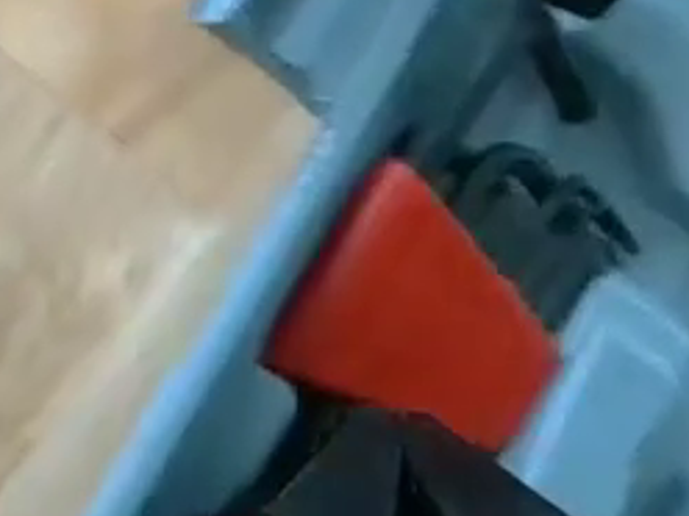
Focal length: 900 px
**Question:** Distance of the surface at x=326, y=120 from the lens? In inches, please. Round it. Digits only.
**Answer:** 4

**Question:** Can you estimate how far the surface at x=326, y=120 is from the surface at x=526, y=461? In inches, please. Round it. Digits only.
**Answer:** 2

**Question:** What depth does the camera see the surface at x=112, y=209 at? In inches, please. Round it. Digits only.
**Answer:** 5

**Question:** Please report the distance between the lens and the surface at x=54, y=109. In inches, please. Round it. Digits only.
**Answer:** 5

